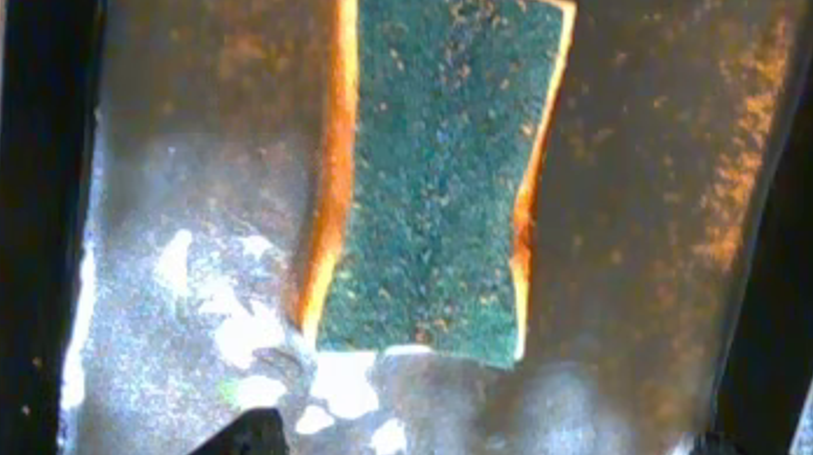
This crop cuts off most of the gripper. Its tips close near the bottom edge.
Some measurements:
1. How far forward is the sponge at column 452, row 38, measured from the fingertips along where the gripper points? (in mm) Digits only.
89
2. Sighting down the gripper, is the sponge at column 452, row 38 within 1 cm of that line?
No
